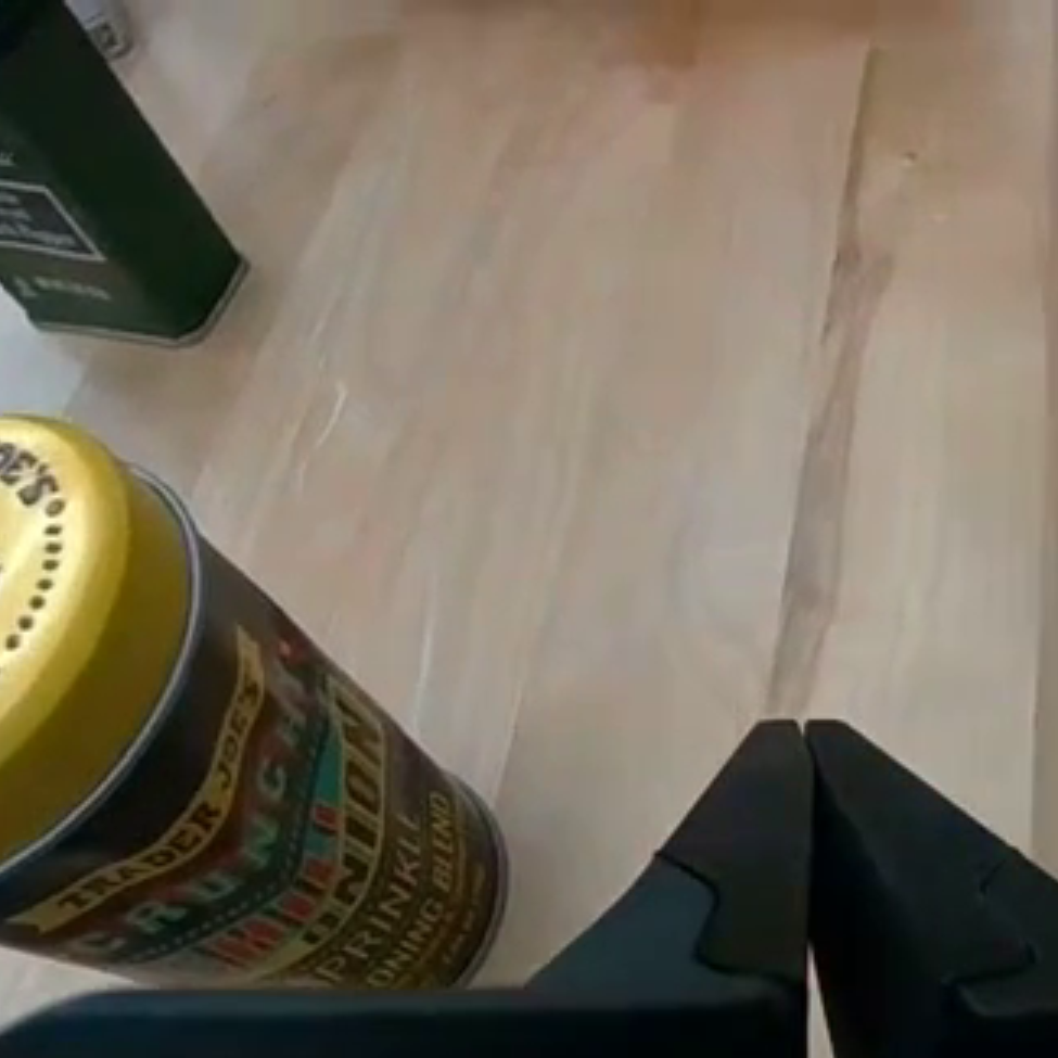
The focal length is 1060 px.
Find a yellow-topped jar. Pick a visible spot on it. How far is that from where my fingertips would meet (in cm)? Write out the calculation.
Where the fingertips would meet: at (786, 779), depth: about 11.0 cm
Yellow-topped jar: at (11, 734), depth: about 8.9 cm
Forward = object depth - fingertip depth = 8.9 - 11.0 = -2.1 cm
Right of the fingertips: about -6.7 cm
Down from the fingertips: about -0.7 cm
Total distance = sqrt(forward^2 + right^2 + down^2) = sqrt((-2.1)^2 + (-6.7)^2 + (-0.7)^2) = 7.1 cm
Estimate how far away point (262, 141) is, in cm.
30.5
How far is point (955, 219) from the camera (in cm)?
24.4
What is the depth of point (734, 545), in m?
0.21
